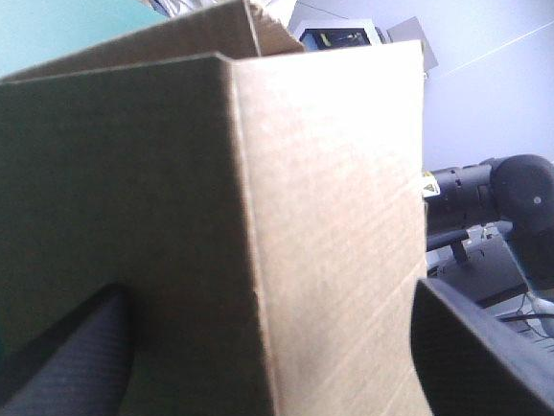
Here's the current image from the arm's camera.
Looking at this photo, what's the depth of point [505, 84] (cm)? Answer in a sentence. The z-distance from the camera to point [505, 84] is 200 centimetres.
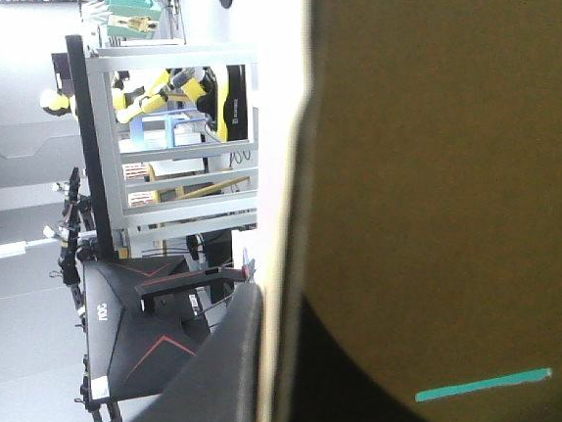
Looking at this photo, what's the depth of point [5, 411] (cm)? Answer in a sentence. The z-distance from the camera to point [5, 411] is 345 centimetres.
